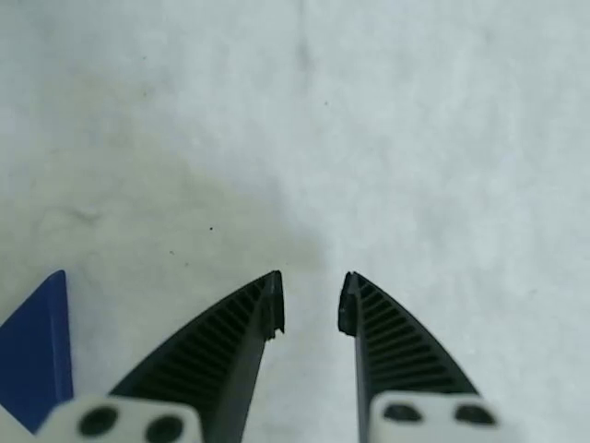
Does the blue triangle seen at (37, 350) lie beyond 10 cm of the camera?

yes

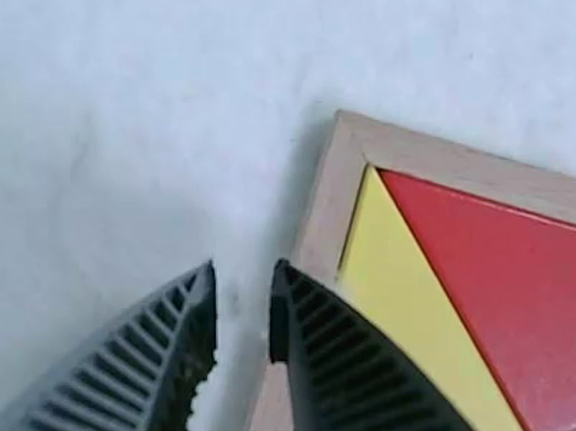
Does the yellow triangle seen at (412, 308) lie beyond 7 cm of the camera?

yes

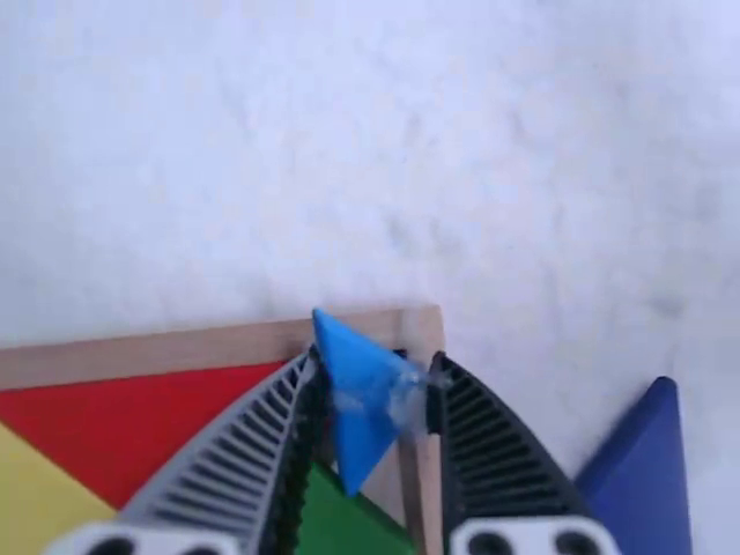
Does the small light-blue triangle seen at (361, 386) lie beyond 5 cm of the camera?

yes

